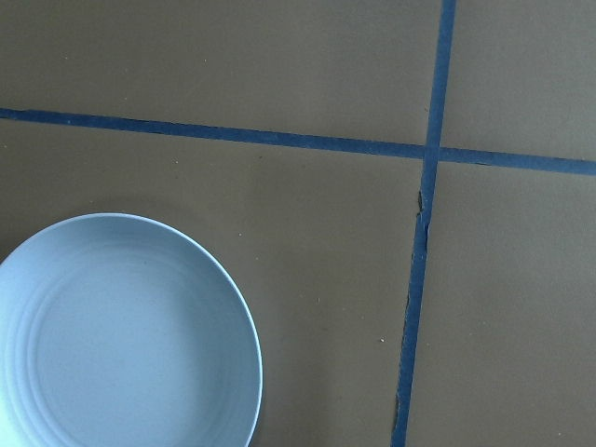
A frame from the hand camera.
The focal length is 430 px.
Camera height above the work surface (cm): 32.7
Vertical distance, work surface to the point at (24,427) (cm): 2.1
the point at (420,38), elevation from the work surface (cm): 0.0
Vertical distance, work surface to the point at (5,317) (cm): 2.4
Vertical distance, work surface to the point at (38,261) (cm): 2.3
